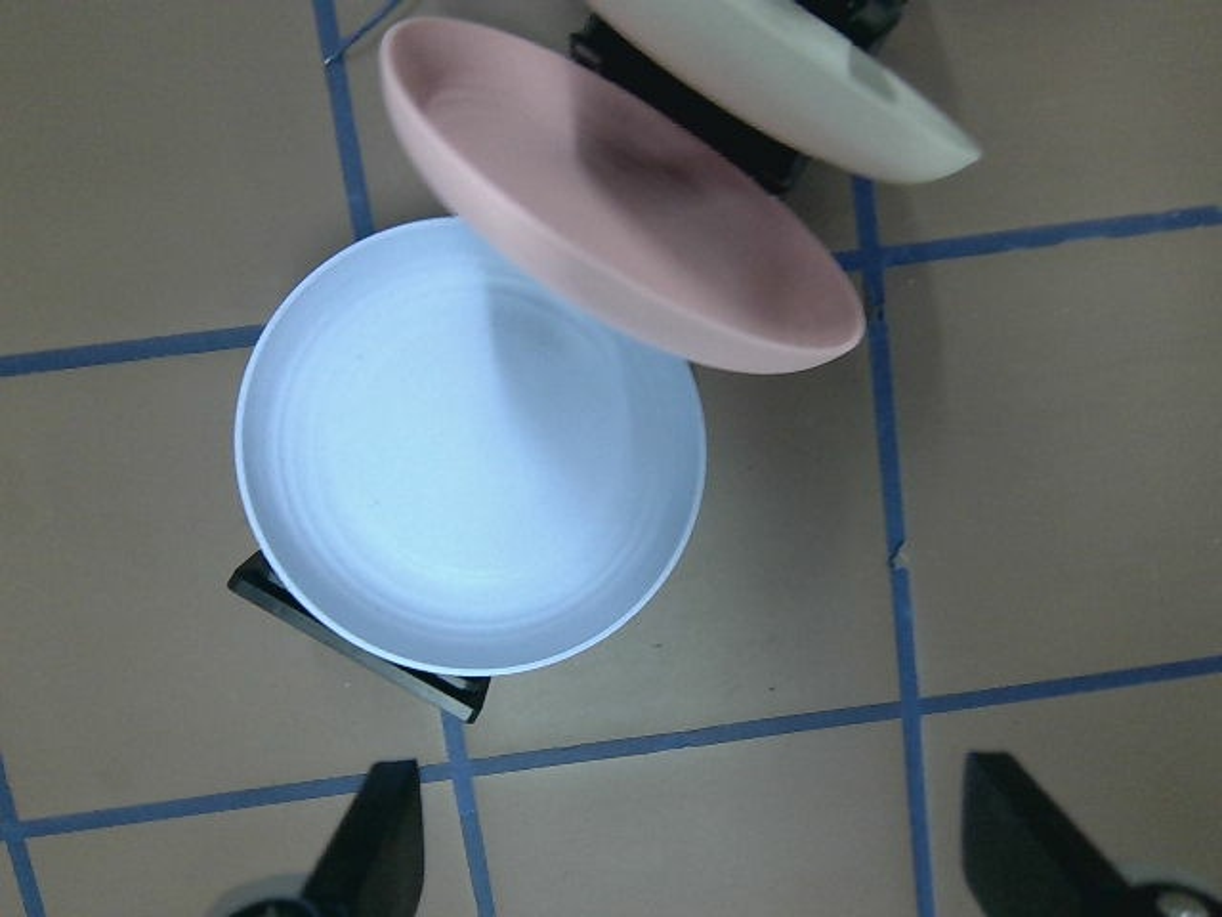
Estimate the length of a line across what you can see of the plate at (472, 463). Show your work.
Physical size ≈ 19.8 cm
Opposite edges: (260, 341), (655, 588)
Size in the image = √((655 - 260)² + (588 - 341)²) = 466 px
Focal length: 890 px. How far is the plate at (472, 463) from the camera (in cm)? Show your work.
Depth = focal length × physical size / size in the image = 890 × 19.8 / 466 = 37.8 cm
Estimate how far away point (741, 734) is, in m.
0.474
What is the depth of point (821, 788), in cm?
48.3
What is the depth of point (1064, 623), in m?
0.475
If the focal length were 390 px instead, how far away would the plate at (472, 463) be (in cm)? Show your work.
Depth = focal length × physical size / size in the image = 390 × 19.8 / 466 = 16.6 cm
